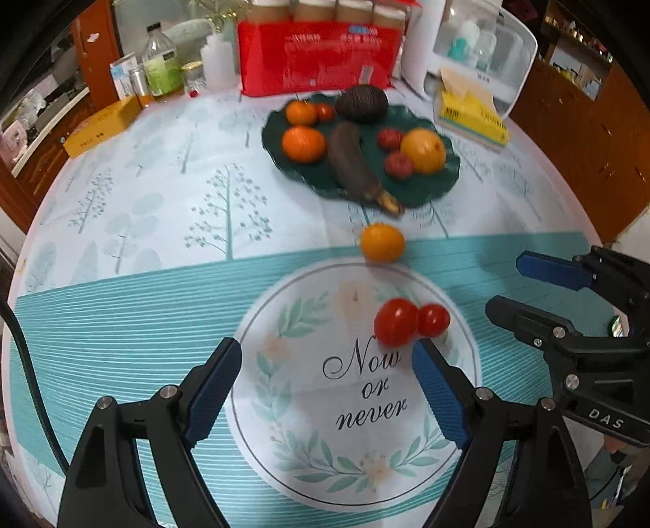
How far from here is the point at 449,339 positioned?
7.17 inches

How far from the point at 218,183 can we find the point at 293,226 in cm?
10.5

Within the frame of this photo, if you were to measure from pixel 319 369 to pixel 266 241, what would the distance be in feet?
0.375

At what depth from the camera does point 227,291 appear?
0.188 meters

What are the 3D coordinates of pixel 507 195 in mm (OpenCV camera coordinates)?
(265, -116, 274)

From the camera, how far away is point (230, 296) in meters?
0.186

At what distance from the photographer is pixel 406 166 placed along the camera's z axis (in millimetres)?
229

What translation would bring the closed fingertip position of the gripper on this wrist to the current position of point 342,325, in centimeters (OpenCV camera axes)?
(1.4, 0.2, 5.2)

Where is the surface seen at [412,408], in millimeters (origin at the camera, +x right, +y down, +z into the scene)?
(65, 98, 157)

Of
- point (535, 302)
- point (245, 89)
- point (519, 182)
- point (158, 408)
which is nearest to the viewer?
point (158, 408)

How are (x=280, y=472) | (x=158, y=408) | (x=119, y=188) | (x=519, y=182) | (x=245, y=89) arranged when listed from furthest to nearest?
(x=245, y=89), (x=519, y=182), (x=119, y=188), (x=280, y=472), (x=158, y=408)

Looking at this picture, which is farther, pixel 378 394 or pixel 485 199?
pixel 485 199

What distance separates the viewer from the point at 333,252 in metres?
0.210

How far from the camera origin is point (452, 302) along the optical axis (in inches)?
7.74

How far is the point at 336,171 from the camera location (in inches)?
7.93

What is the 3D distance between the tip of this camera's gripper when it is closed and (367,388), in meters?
0.064

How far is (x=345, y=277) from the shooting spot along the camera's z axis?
20.0 centimetres

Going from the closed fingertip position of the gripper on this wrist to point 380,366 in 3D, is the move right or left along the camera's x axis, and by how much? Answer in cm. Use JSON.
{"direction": "right", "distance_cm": 4.2}

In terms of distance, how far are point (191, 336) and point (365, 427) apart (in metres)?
0.145

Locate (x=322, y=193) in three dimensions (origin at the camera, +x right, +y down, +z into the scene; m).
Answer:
(-0.001, -0.081, 0.239)

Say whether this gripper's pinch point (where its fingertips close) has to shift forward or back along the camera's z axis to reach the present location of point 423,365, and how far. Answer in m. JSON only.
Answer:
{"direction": "back", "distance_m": 0.032}

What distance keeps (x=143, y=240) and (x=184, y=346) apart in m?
0.124

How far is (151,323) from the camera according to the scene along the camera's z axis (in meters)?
0.170

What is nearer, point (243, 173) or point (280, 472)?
point (280, 472)

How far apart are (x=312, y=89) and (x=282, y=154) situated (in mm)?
239

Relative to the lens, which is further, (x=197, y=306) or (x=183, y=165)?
(x=183, y=165)

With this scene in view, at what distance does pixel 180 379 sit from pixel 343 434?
12.5cm
